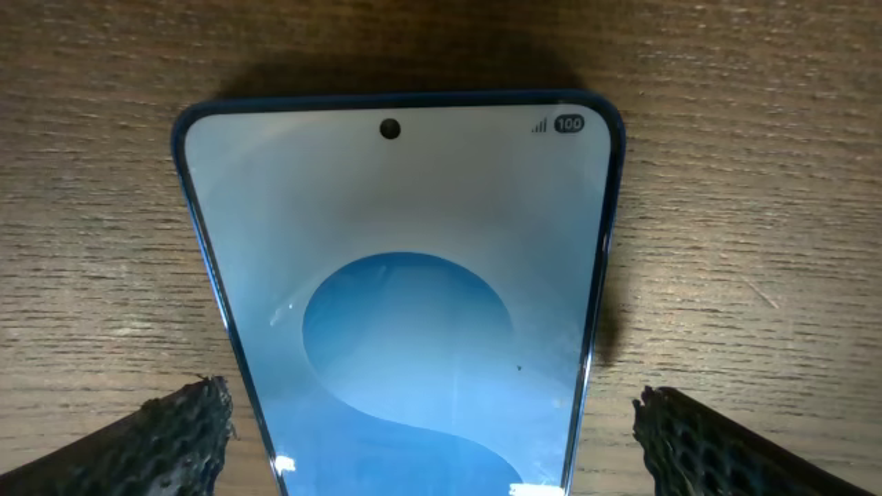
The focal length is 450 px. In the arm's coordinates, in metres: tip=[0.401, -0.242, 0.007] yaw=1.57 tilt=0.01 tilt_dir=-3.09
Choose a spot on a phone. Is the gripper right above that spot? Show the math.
Phone: pixel (403, 212)
Where the gripper would land: (437, 398)
Offset right in the picture ≈ -0.006 m
Offset up in the picture ≈ 0.044 m
Picture right, in the arm's axes = (cos(yaw), sin(yaw)) = (cos(1.57), sin(1.57)) = (0.001, 1.000)
Picture up, in the arm's axes = (-sin(yaw), cos(yaw)) = (-1.000, 0.001)
Move = offset right * picture right + offset up * picture up = -0.006 * (0.001, 1.000) + 0.044 * (-1.000, 0.001) = (-0.044, -0.006) m
Goal = tip + move = (0.401, -0.242) + (-0.044, -0.006) = (0.357, -0.248) m
Length of the move = sqrt((-0.044)^2 + (-0.006)^2) = 0.044 m
Lined up (within 0.02 m)? 0.044 >= 0.02, so no
